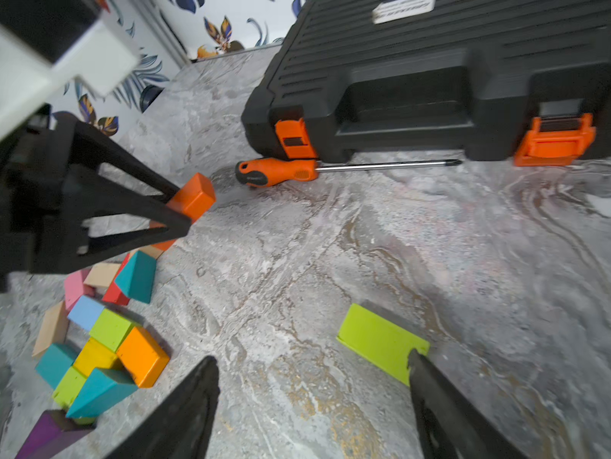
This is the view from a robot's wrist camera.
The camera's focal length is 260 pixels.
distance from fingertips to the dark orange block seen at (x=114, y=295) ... 13.1 inches
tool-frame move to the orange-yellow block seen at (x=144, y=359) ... left: 6.6 inches, down: 5.3 inches and forward: 4.2 inches
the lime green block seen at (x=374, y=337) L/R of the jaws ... right
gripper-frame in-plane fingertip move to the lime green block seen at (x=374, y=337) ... right: 1.6 inches and down: 2.5 inches
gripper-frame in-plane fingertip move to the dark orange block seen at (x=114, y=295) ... left: 9.8 inches and down: 4.9 inches
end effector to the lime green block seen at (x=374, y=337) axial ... 2.8 inches
